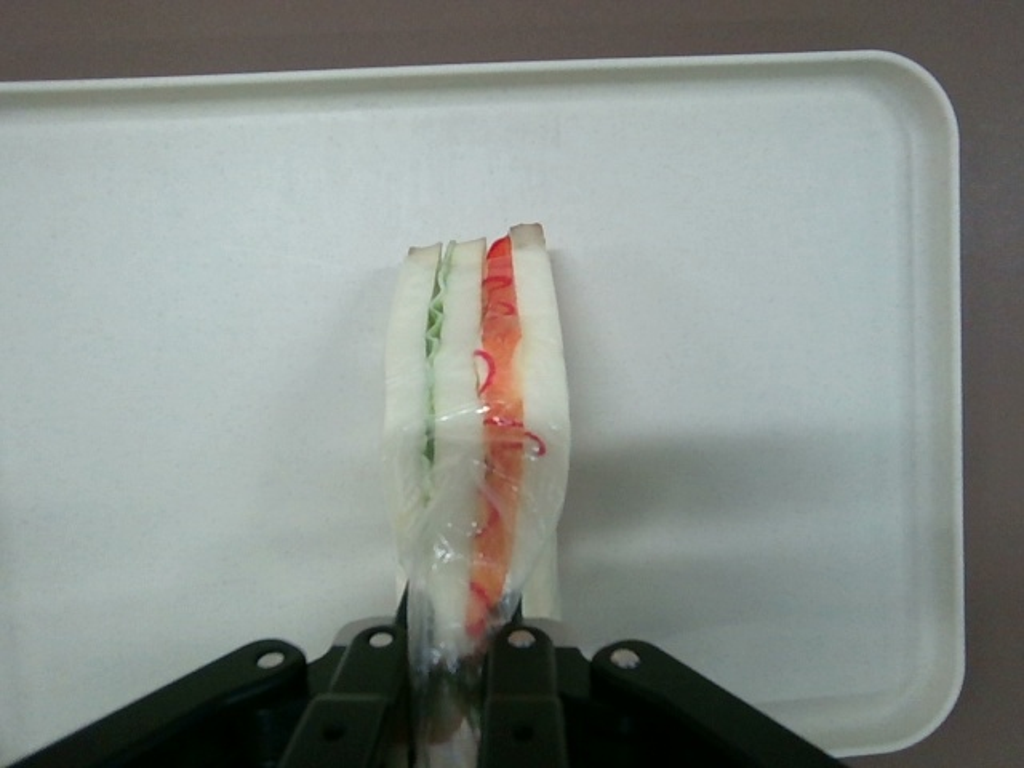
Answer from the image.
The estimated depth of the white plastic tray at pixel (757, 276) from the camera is 23.4 cm.
